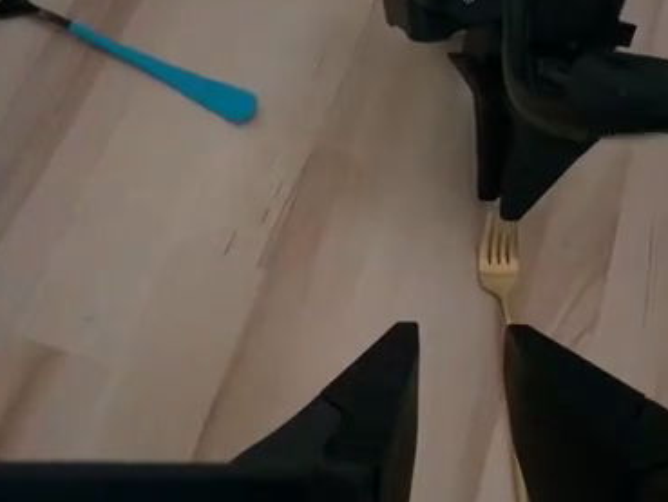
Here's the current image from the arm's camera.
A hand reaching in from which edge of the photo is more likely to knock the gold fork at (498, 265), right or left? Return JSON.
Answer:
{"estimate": "right"}
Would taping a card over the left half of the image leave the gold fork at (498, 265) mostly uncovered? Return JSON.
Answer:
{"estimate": "yes"}
